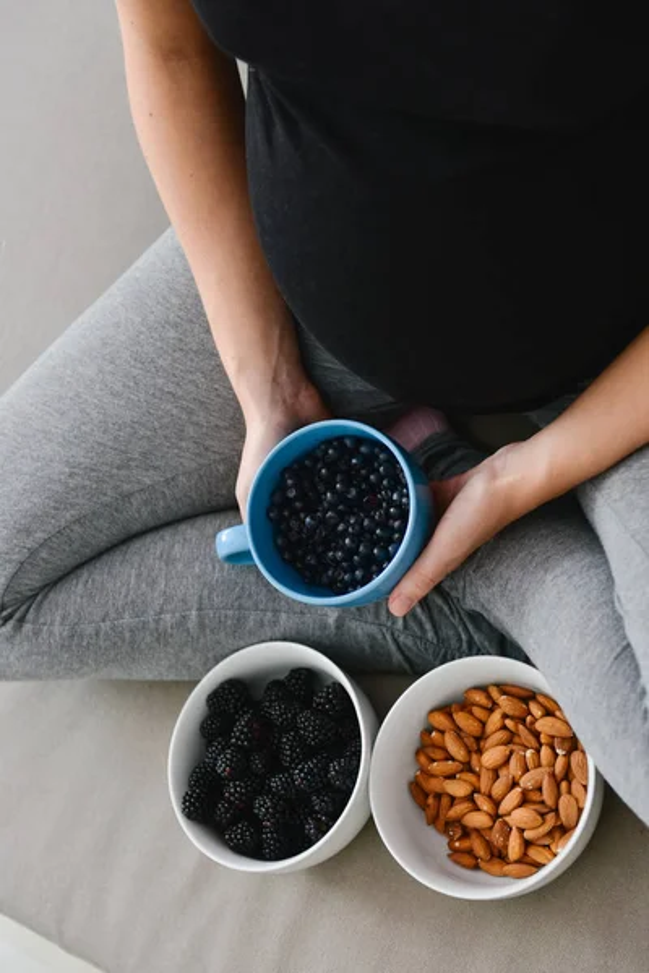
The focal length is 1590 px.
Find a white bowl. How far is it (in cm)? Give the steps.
Position in the image: (403, 769)
Opposite edges: (432, 672), (477, 899)
Size in the image = sqrt((477 - 432)**2 + (899 - 672)**2) = 231 px
Actual size ~ 14.9 cm
Distance = focal length * actual size / size in the image = 1590 * 14.9 / 231 = 102.6 cm
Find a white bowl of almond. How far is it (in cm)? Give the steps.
Position in the image: (484, 782)
Opposite edges: (451, 662), (513, 895)
Size in the image = sqrt((513 - 451)**2 + (895 - 662)**2) = 241 px
Actual size ~ 15.4 cm
Distance = focal length * actual size / size in the image = 1590 * 15.4 / 241 = 101.6 cm
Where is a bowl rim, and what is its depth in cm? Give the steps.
Position in the image: (513, 882)
Opposite edges: (412, 685), (532, 889)
Size in the image = sqrt((532 - 412)**2 + (889 - 685)**2) = 237 px
Actual size ~ 14.4 cm
Distance = focal length * actual size / size in the image = 1590 * 14.4 / 237 = 96.6 cm
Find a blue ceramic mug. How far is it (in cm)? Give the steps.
Position in the image: (262, 527)
Opposite edges: (216, 544), (430, 495)
Size in the image = sqrt((430 - 216)**2 + (544 - 495)**2) = 220 px
Actual size ~ 12.8 cm
Distance = focal length * actual size / size in the image = 1590 * 12.8 / 220 = 92.5 cm
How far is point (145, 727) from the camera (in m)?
1.166
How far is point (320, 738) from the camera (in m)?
1.043
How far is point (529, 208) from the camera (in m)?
0.808
